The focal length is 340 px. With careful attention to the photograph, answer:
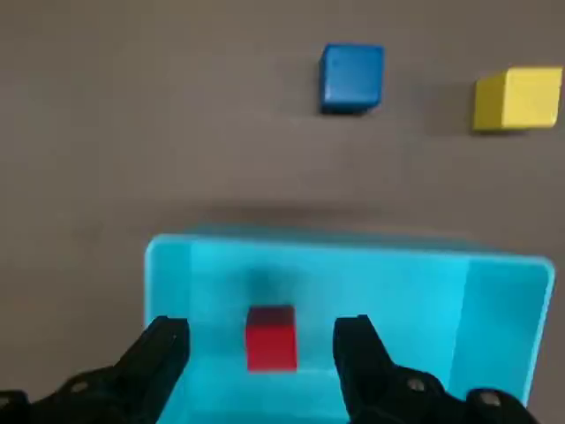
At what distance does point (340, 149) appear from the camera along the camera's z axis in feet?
1.135

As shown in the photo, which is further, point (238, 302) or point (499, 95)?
point (238, 302)

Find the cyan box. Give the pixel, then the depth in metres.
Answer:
(494,282), 0.329 metres

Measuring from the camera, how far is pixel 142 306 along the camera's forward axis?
0.368 meters

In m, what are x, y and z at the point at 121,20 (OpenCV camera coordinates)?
(-0.155, -0.185, 0.320)

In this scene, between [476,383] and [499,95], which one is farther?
[476,383]

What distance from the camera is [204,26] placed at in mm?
323

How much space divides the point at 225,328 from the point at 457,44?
0.376 m

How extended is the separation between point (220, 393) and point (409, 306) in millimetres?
234

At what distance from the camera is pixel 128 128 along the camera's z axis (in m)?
0.337

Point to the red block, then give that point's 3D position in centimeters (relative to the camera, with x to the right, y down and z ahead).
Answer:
(269, 336), at (-1.4, 11.3, 31.8)

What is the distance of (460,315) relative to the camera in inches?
14.82

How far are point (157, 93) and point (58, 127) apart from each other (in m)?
0.105

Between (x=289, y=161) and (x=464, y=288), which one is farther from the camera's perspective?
(x=464, y=288)

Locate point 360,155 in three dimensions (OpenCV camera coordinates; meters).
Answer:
(0.077, -0.062, 0.347)

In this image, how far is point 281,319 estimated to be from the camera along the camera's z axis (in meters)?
0.333

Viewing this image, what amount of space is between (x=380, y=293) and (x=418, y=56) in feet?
0.807

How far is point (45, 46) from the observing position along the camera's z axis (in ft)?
1.057

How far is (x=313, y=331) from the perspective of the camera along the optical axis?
0.375m
